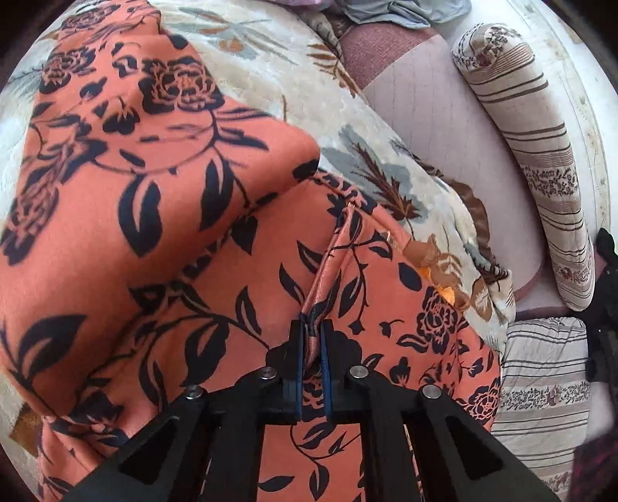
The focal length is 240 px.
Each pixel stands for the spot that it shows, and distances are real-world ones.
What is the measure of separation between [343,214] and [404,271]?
0.220 ft

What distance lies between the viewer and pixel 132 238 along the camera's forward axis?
2.10 inches

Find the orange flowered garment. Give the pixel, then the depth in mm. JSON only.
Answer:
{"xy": [162, 216], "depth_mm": 60}

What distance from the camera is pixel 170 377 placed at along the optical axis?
0.084 metres

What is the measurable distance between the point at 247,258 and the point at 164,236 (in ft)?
0.204

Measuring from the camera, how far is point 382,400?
0.206 ft

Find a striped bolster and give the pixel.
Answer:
(541,147)

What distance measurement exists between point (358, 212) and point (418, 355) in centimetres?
12.4

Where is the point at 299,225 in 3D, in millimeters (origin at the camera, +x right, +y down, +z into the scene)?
(-5, -24, 142)

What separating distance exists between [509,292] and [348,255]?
504 mm

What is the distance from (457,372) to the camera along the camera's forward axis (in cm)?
21.1

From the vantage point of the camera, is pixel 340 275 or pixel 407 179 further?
pixel 407 179

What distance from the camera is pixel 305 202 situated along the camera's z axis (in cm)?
14.6

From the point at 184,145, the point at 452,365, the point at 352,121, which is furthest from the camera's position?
the point at 352,121

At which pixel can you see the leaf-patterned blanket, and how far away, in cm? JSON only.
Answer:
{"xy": [267, 81], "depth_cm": 16.3}

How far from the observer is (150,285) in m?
0.063

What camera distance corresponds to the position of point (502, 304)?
41.4 cm

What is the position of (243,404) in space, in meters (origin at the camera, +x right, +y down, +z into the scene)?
(-0.020, 0.043, 0.062)

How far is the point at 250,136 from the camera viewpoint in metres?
0.093

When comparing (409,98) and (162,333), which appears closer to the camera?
(162,333)

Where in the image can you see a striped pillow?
(541, 386)
